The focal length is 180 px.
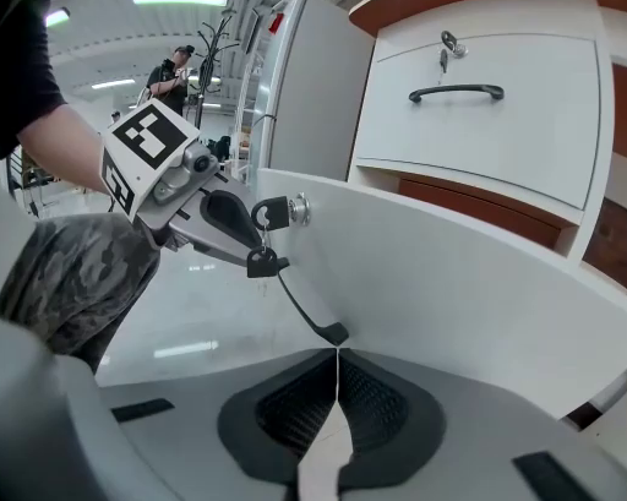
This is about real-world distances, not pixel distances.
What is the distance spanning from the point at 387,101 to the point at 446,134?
121 millimetres

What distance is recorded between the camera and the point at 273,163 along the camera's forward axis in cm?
96.4

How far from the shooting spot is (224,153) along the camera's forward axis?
4.377 metres

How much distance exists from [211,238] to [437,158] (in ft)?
0.829

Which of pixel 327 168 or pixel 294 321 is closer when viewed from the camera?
pixel 294 321

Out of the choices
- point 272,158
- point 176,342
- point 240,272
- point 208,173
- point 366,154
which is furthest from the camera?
point 272,158

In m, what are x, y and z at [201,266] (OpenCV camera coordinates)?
(-0.511, 0.068, 0.795)

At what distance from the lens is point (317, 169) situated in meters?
1.086

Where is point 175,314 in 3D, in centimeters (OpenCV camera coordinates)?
(-45.1, 19.8, 52.3)

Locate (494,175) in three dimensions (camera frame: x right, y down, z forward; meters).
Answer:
(0.165, -0.074, 0.119)

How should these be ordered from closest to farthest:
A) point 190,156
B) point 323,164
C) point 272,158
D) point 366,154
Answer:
point 190,156, point 366,154, point 272,158, point 323,164

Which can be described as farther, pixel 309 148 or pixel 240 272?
pixel 309 148

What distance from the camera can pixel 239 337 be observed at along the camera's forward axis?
494 mm

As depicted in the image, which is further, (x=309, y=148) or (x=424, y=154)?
(x=309, y=148)

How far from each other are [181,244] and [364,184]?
0.940 ft

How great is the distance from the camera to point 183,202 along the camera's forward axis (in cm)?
15.9

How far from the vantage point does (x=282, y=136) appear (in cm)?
91.6

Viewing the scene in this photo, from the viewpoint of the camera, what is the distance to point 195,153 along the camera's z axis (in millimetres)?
150

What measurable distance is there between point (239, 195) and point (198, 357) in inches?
17.54

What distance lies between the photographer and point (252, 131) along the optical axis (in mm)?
1122

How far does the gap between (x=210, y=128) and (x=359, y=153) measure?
24.255 feet

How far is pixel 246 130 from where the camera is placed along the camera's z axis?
1.938 metres

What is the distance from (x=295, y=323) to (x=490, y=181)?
58.7 centimetres
